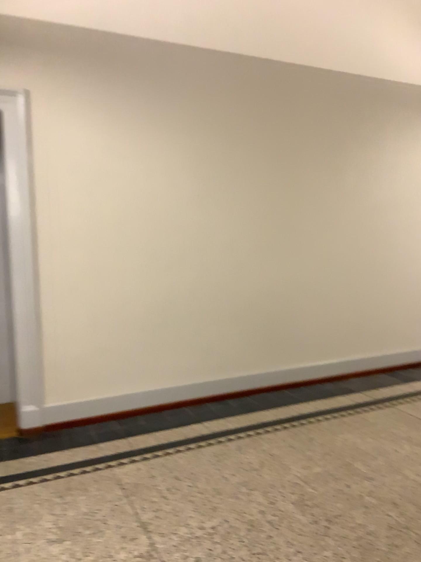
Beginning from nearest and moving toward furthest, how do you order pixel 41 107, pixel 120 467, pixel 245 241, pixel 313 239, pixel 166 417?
pixel 120 467
pixel 41 107
pixel 166 417
pixel 245 241
pixel 313 239

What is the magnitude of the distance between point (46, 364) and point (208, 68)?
2.74 m

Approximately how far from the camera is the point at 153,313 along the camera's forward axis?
3914 millimetres

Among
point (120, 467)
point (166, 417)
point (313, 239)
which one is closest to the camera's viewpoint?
point (120, 467)

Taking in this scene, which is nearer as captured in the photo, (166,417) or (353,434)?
(353,434)

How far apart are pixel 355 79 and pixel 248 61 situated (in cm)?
119

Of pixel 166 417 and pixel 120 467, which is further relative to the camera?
pixel 166 417

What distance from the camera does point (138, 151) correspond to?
3.74 meters

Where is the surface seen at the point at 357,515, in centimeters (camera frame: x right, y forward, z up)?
(77, 248, -125)

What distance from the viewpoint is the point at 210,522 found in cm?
242

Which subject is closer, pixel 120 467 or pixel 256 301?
pixel 120 467

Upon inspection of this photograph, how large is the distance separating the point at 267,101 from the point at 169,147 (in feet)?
3.49

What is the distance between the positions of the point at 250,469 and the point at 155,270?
68.1 inches

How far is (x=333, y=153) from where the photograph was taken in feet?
15.0

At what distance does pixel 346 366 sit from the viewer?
4836mm

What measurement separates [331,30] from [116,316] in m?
3.28

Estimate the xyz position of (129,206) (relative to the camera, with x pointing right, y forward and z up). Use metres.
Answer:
(-0.66, 3.75, 0.58)

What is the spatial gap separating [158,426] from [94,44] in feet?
9.64

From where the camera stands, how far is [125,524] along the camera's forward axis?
239cm

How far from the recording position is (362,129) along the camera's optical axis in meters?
4.72

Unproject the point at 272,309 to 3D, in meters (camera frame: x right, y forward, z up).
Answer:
(0.57, 4.42, -0.28)

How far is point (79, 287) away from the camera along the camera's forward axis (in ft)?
11.9

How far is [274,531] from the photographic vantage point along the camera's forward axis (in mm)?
2344
